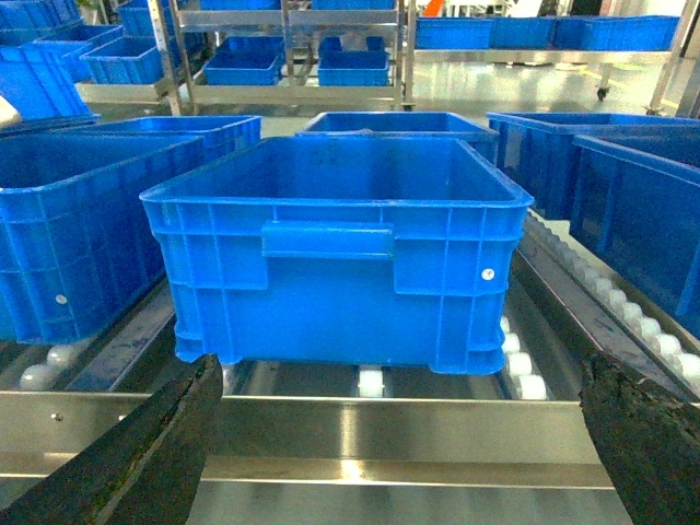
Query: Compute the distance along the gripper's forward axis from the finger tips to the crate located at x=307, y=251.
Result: 225 mm.
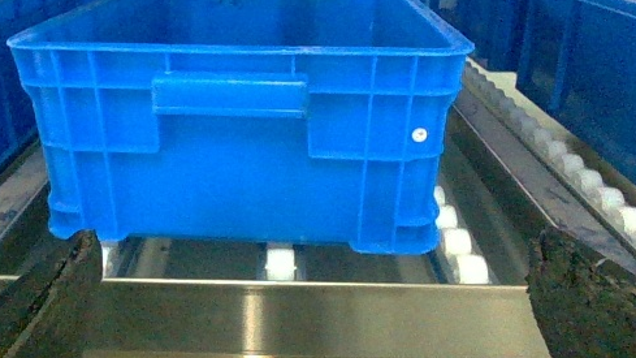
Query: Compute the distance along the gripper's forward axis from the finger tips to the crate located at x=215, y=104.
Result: 227 mm.
